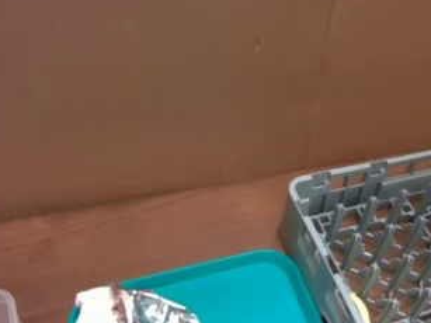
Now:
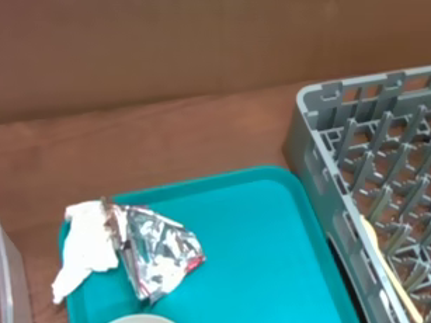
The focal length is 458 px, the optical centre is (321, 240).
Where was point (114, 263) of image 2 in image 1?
out of view
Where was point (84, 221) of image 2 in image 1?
[93, 306]
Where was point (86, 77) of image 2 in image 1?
[99, 176]
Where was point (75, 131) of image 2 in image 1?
[87, 223]
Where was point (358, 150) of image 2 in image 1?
[348, 232]
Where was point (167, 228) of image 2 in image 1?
[171, 310]
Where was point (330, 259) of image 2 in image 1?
out of view
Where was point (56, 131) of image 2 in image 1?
[70, 223]
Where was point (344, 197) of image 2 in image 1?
[335, 276]
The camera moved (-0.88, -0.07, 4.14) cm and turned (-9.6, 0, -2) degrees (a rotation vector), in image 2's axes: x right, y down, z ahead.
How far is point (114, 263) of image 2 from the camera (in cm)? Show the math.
Same point in image 1: out of view, so can't triangulate
Depth by eye ≈ 51.6 cm
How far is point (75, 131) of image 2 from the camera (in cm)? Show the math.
Same point in image 1: (87, 223)
Lens distortion: small
Corrected for the turn = (87, 223) rotated by (9.6, 0, 2) degrees = (84, 137)
Disparity in x = 84 − 75 = 9 px, too small to triangulate
Depth by eye ≈ 61.2 cm
